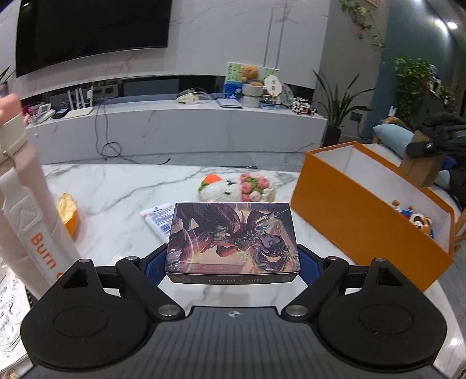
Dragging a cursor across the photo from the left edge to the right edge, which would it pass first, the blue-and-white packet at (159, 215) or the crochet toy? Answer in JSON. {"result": "the blue-and-white packet"}
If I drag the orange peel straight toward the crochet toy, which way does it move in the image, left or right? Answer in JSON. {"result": "right"}
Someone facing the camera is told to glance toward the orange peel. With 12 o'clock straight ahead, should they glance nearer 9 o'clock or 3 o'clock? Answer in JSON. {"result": "3 o'clock"}
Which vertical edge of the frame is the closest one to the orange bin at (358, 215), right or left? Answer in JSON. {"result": "right"}
